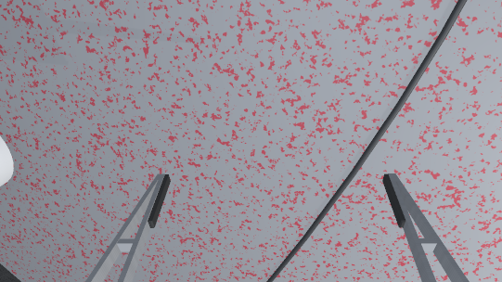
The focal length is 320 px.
**Question:** Please find the distance between point (444, 166) and the gripper's fingertips.
**Answer:** roughly 6.4 inches

**Question:** to reach point (311, 184) do the jaws go right?
**Answer:** yes

**Question:** Tell me the along-axis distance from the gripper's tips to point (311, 184).
**Answer:** roughly 3.5 inches

